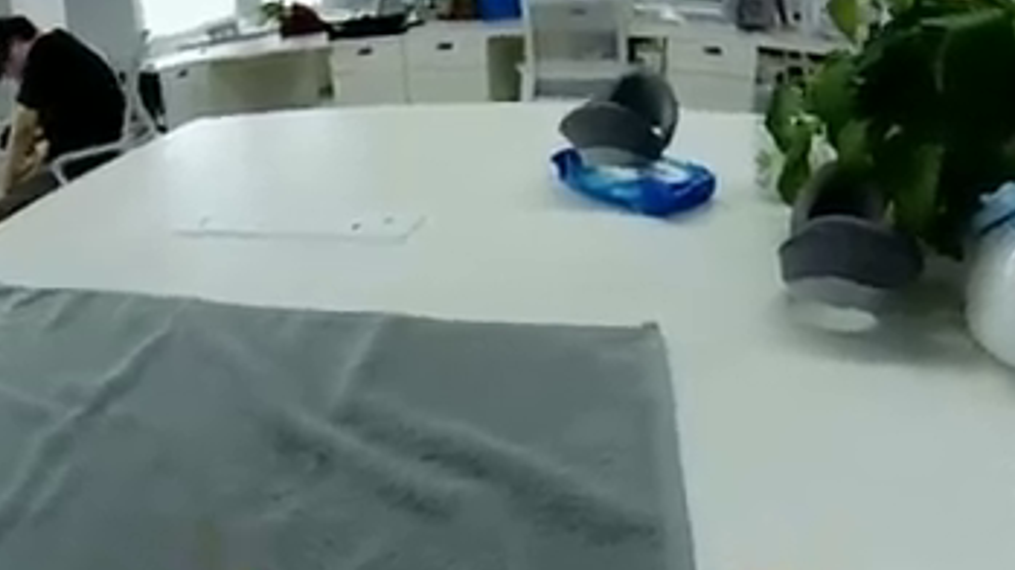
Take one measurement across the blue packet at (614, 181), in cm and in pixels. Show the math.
Real size ≈ 16.5 cm
Edges: (560, 177), (714, 191)
Size in pixels = sqrt((714 - 560)^2 + (191 - 177)^2) = 155 px
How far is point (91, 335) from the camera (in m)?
0.437
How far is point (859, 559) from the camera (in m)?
0.230
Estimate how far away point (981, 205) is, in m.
0.325
